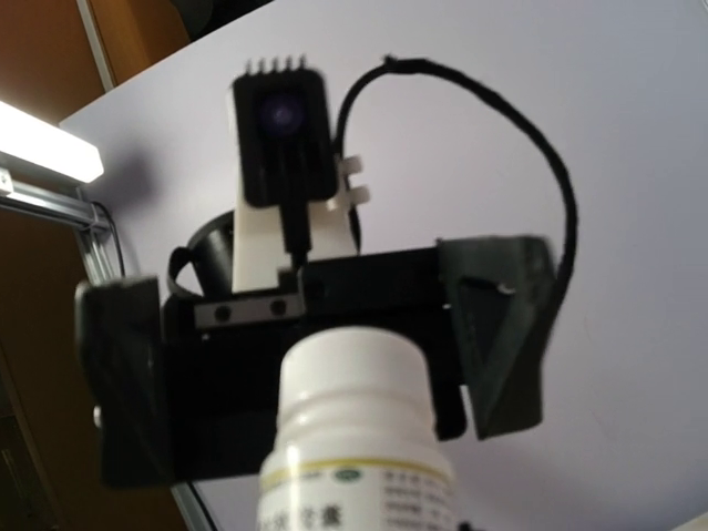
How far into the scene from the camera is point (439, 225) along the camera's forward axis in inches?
30.75

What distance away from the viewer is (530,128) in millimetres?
768

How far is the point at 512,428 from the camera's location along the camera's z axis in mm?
163

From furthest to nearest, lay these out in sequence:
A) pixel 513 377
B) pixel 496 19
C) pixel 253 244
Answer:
pixel 496 19, pixel 253 244, pixel 513 377

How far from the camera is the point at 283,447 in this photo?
3.44 inches

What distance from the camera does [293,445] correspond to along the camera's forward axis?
85 millimetres

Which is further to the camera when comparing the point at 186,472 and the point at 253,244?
the point at 253,244

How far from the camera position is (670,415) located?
0.717 m

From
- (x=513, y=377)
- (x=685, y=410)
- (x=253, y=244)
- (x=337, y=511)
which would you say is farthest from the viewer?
(x=685, y=410)

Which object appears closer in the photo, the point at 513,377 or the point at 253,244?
the point at 513,377

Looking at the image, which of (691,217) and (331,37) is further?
(331,37)

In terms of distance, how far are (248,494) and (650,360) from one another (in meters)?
0.606

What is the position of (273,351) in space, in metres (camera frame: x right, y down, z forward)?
(-0.028, 0.030, 0.191)

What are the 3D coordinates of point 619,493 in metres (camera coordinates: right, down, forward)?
(0.372, 0.319, 0.716)

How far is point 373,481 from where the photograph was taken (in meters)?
0.075

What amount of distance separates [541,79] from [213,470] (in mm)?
762

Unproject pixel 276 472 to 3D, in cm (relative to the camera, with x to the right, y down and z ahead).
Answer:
(-1.2, 3.2, 8.4)

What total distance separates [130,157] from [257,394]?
782 millimetres

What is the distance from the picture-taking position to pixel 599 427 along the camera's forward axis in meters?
0.729

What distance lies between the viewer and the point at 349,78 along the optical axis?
81.2cm

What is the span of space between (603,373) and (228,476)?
2.267ft

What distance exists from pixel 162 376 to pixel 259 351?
0.112 feet
